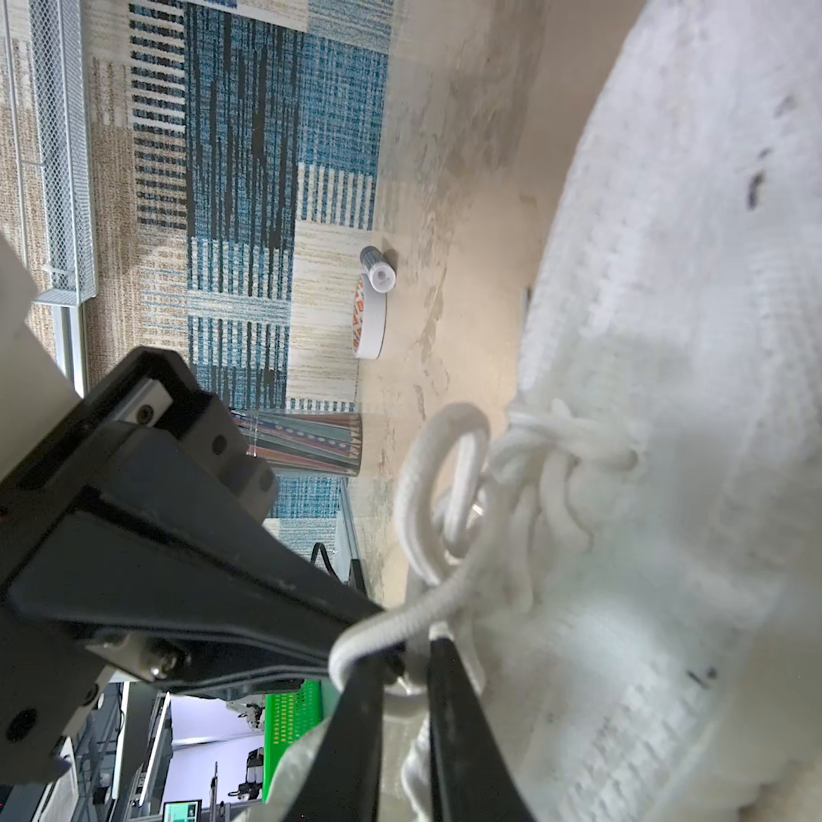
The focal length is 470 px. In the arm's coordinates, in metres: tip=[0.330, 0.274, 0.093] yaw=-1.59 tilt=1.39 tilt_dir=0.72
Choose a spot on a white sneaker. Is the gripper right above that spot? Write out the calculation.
White sneaker: pixel (795, 315)
Where the gripper would land: (524, 662)
Error right in the image ≈ 0.059 m
Error up in the image ≈ 0.050 m
Image right, in the arm's axes = (cos(yaw), sin(yaw)) = (cos(-1.59), sin(-1.59)) = (-0.019, -1.000)
Image up, in the arm's axes = (-sin(yaw), cos(yaw)) = (1.000, -0.019)
Move = error right · image right + error up · image up = 0.059 · (-0.019, -1.000) + 0.050 · (1.000, -0.019) = (0.049, -0.060) m
Target = tip + move = (0.330, 0.274) + (0.049, -0.060) = (0.379, 0.214) m
Distance to move = √(0.049² + (-0.060)²) = 0.077 m
Lined up (within 0.02 m)? 0.077 ≥ 0.02, so no
